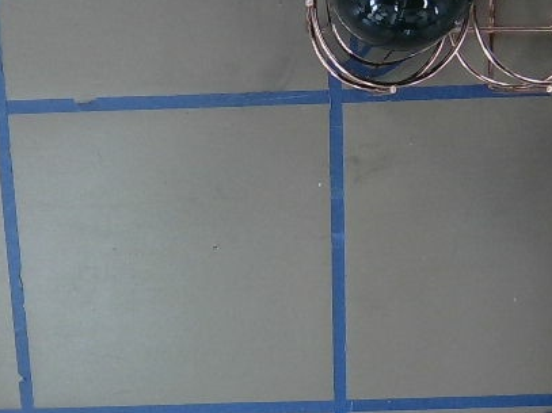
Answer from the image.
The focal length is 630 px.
What's the range from the camera to pixel <511, 230>? Answer in a sentence.
Answer: From the viewpoint of this photo, pixel <511, 230> is 46.0cm away.
Give me the direct distance from pixel <105, 38> to pixel <208, 54>. Answer in a sentence.
Answer: The vector from pixel <105, 38> to pixel <208, 54> has a length of 7.5cm.
Tell me the distance from the camera to pixel <248, 62>. Answer in a sentence.
Answer: The distance between the lens and pixel <248, 62> is 45.0cm.
Range to pixel <105, 38>? Answer in a sentence.
Answer: Looking through the camera, pixel <105, 38> is about 45.3cm away.
